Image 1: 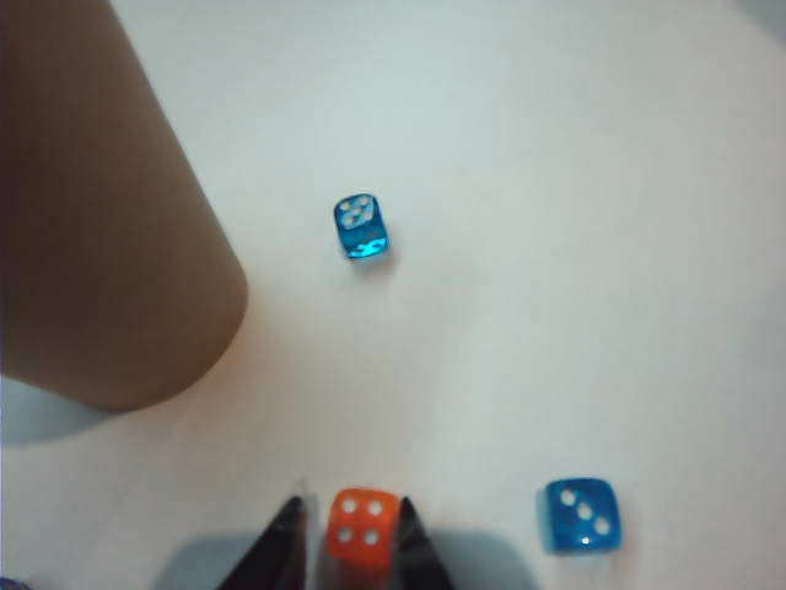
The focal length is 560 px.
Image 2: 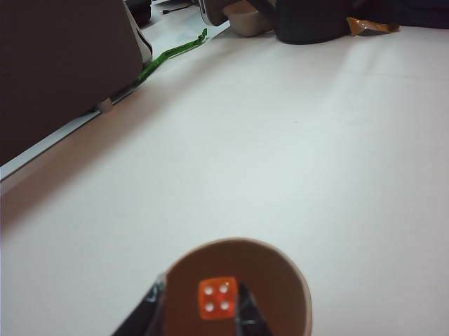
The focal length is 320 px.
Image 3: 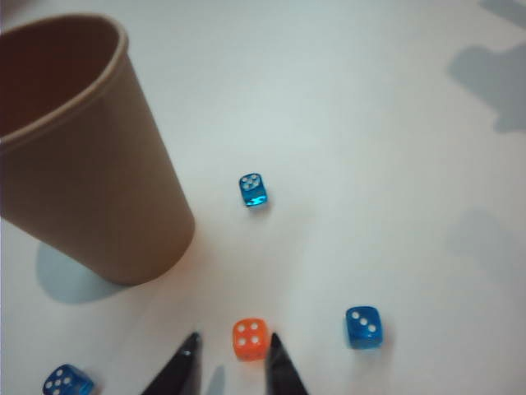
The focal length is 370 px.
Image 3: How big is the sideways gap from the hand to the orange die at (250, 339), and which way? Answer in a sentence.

The lateral shift required before the jaws line up with the orange die at (250, 339) is 0.2 centimeters to the right.

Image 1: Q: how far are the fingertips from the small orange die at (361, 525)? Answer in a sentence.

Distance from the claw tips to the small orange die at (361, 525) is estimated at 0.6 centimeters.

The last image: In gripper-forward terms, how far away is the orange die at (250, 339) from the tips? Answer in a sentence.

The approach depth from the fingertips to the orange die at (250, 339) is about 2.8 centimeters.

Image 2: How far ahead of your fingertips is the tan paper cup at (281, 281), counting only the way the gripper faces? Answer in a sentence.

Looking down the gripper's axis, the fingertips are behind the tan paper cup at (281, 281) by 4.6 centimeters.

